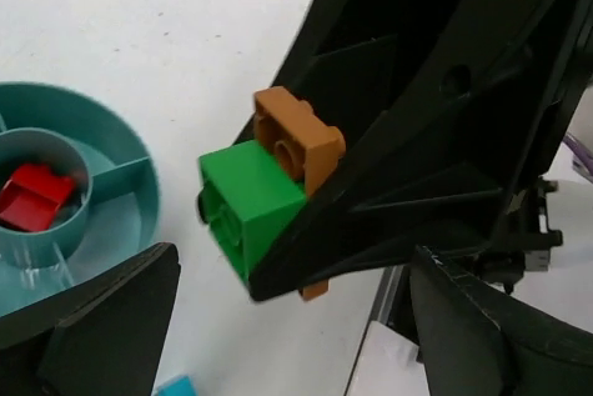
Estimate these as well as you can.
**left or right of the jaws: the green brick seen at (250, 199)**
From what I can see, left.

